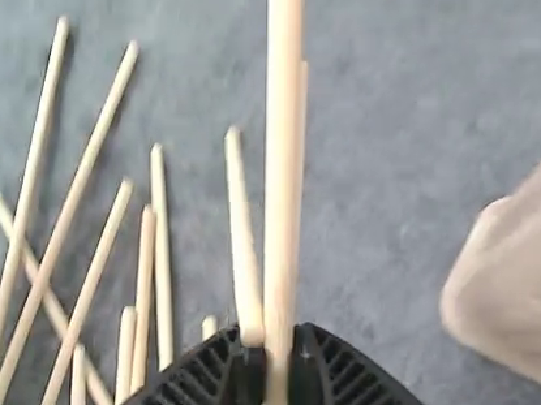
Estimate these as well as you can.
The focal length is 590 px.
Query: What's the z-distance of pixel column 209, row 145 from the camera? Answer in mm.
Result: About 297 mm.
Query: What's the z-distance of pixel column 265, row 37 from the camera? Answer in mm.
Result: About 312 mm.
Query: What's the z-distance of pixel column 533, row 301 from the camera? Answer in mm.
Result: About 169 mm.
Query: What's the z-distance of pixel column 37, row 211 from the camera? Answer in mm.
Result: About 296 mm.
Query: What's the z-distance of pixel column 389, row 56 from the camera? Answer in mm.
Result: About 302 mm.
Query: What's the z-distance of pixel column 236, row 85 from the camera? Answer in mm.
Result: About 305 mm.
